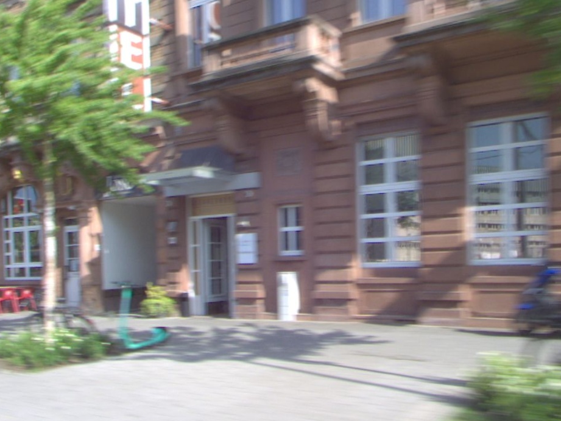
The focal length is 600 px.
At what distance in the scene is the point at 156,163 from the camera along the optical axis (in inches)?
614

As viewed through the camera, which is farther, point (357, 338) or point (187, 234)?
point (187, 234)

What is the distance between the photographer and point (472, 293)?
11001mm

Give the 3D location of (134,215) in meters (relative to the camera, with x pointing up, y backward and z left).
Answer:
(-0.17, -18.12, 4.37)

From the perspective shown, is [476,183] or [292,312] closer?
[476,183]

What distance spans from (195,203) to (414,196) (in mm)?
5675

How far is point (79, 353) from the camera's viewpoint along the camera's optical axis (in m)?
10.0

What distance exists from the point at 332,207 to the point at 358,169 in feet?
3.09

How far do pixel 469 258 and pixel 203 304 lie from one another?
269 inches

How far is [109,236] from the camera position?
17311mm

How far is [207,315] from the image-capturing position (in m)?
15.0

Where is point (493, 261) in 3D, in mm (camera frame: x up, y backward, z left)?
(-923, -11095, -3995)

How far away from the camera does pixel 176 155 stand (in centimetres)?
1521

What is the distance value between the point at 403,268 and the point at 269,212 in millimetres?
3363

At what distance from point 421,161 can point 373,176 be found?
1591mm

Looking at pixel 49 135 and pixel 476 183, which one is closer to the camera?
pixel 49 135

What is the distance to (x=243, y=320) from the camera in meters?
13.6

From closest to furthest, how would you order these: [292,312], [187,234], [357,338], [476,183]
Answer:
1. [357,338]
2. [476,183]
3. [292,312]
4. [187,234]

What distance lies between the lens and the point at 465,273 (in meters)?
11.1

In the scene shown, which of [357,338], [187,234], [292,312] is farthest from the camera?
[187,234]

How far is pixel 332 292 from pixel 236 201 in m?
3.20

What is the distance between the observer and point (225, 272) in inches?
621

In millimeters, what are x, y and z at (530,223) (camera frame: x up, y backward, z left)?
(-235, -10784, -4548)
